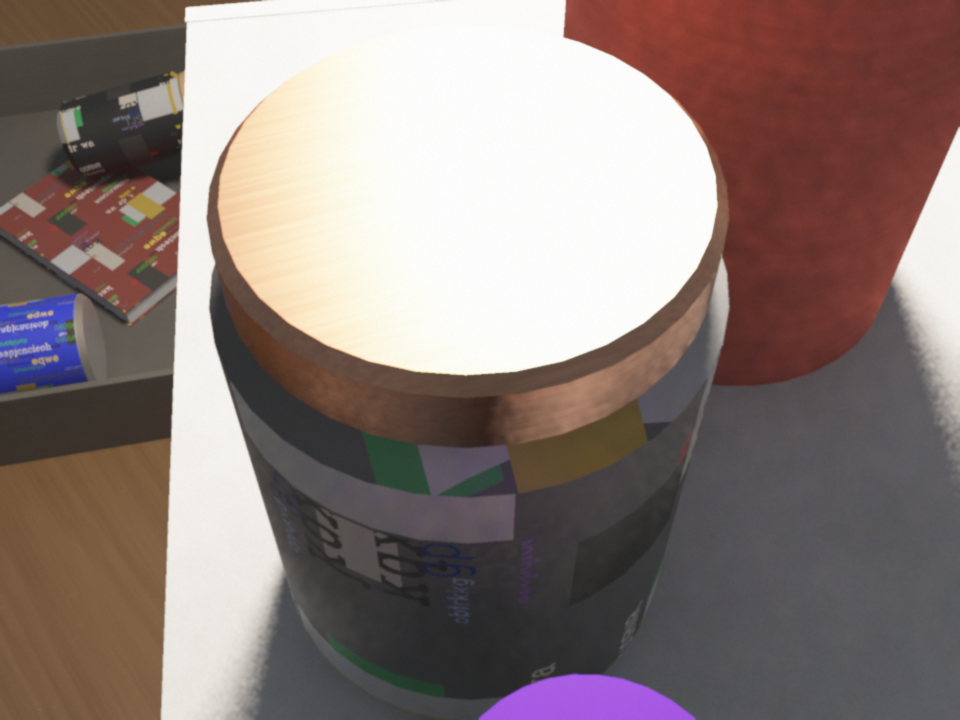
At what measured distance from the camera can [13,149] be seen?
101.7cm

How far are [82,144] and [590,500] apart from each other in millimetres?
860

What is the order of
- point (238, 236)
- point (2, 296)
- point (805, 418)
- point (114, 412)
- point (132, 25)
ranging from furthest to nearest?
1. point (132, 25)
2. point (2, 296)
3. point (114, 412)
4. point (805, 418)
5. point (238, 236)

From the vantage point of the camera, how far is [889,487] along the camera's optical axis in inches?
9.83

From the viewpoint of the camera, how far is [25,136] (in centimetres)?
102.8

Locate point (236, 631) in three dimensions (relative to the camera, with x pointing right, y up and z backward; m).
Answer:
(-0.050, -0.056, -0.229)

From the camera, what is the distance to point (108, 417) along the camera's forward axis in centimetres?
79.5

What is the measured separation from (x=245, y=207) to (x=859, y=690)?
155 mm

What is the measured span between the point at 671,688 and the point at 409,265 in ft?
0.394

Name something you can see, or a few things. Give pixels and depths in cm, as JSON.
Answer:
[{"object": "book", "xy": [101, 236], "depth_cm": 92.7}]

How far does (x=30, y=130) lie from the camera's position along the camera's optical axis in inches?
40.67

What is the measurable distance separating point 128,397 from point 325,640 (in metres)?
0.613

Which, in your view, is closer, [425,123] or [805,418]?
[425,123]

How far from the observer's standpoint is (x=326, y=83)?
0.165 m

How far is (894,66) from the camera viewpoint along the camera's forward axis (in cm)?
19.4

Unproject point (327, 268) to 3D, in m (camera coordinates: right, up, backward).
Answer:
(-0.020, 0.012, -0.143)

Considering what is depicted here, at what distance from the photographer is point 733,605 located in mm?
232

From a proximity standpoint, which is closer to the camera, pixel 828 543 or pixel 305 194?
pixel 305 194
